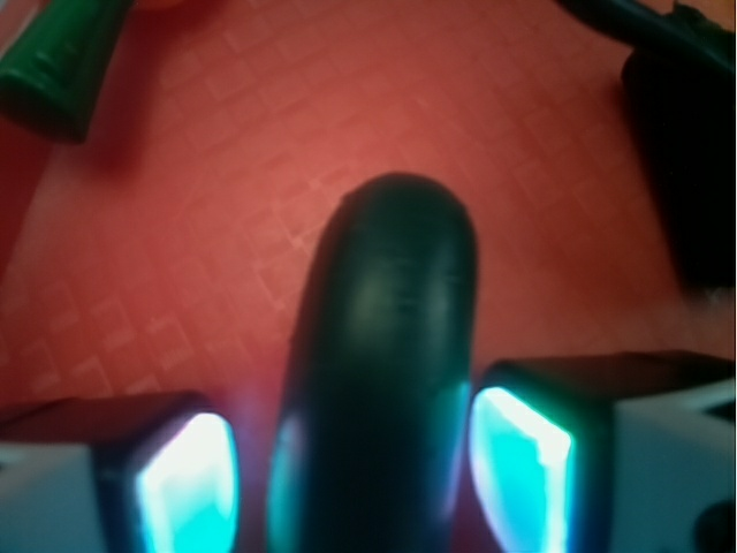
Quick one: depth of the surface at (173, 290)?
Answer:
67 mm
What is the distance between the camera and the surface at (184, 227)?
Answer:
68 mm
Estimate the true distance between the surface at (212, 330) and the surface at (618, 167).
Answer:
84 mm
